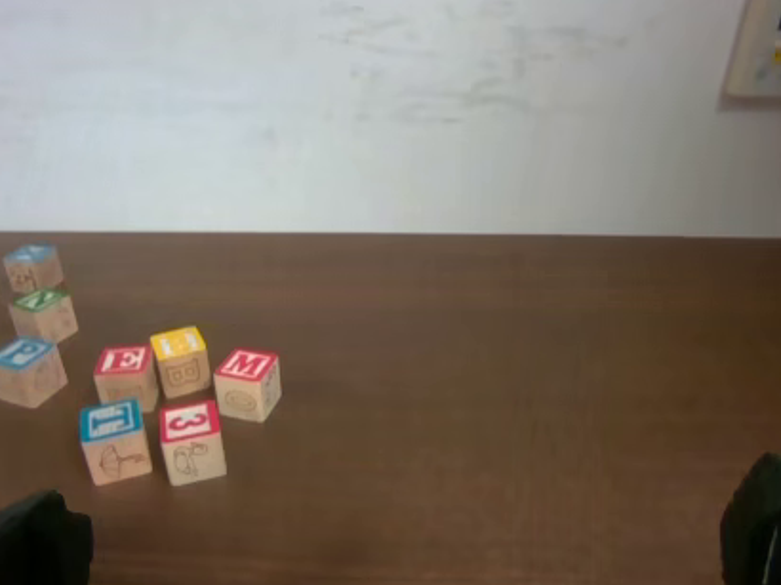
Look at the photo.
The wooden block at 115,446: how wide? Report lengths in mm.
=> 32
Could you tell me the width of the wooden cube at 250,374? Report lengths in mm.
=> 37
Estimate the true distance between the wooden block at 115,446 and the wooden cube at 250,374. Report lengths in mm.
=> 83
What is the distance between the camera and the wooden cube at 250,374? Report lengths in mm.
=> 367
